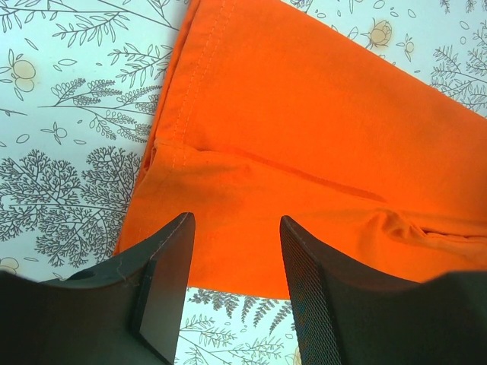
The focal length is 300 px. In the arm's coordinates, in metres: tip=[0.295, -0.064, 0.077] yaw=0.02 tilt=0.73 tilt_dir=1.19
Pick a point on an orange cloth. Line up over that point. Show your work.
Orange cloth: at (283, 119)
Where the gripper would land: (208, 195)
Offset right in the image ≈ 0.055 m
Offset up in the image ≈ 0.049 m
Image right, in the arm's axes = (cos(yaw), sin(yaw)) = (cos(0.02), sin(0.02)) = (1.000, 0.020)
Image up, in the arm's axes = (-sin(yaw), cos(yaw)) = (-0.020, 1.000)
Move = offset right * image right + offset up * image up = 0.055 * (1.000, 0.020) + 0.049 * (-0.020, 1.000) = (0.054, 0.050) m
Target = tip + move = (0.295, -0.064) + (0.054, 0.050) = (0.349, -0.014) m
Distance to move = sqrt(0.054^2 + 0.050^2) = 0.074 m
Lined up before the move (within 0.02 m)? 0.074 >= 0.02, so no
